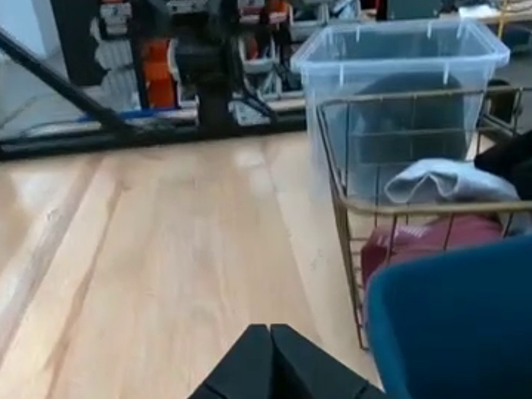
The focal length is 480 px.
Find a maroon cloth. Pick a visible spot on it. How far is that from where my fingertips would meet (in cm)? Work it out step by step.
Where the fingertips would meet: pixel (264, 342), depth ≈ 10.9 cm
Maroon cloth: pixel (418, 243), depth ≈ 31.1 cm
Ahead = object depth - fingertip depth = 31.1 - 10.9 = 20.2 cm
Right of the fingertips ≈ 12.1 cm
Down from the fingertips ≈ -3.0 cm
Straight-line distance = sqrt(ahead^2 + right^2 + down^2) = sqrt(20.2^2 + 12.1^2 + (-3.0)^2) = 23.7 cm
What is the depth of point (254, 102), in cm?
75.8
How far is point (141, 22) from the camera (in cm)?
49.1
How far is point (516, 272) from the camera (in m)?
0.198
